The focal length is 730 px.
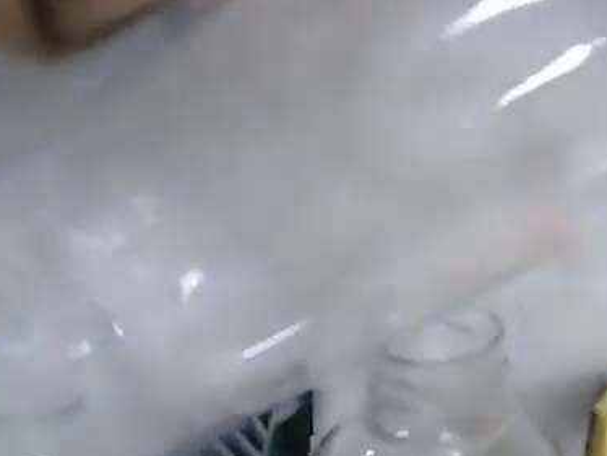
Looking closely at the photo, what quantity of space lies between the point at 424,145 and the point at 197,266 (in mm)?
40

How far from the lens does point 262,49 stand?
10.6 centimetres

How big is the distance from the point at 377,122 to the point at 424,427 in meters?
0.045

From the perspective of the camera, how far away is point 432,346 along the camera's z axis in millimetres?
114

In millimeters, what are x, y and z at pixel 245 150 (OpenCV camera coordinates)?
(-8, -11, 111)

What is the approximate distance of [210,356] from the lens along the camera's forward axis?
0.402 feet

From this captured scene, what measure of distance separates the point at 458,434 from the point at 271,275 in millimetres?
38

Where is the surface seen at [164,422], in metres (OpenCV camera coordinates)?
(-0.024, 0.034, 0.128)

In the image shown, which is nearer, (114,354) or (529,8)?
(529,8)

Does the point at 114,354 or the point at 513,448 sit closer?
the point at 513,448

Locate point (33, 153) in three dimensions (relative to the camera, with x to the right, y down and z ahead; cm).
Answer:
(-3.9, -1.1, 11.4)

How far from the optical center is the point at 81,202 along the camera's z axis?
0.116 m

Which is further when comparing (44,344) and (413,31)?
(44,344)

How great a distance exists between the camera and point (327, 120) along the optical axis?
4.25 inches

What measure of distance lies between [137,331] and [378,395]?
41mm

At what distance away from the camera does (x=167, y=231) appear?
0.116 metres

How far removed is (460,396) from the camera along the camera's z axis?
0.106 m

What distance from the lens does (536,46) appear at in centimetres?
10.2

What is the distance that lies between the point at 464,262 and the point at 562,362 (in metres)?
0.025

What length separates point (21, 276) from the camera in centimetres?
12.1
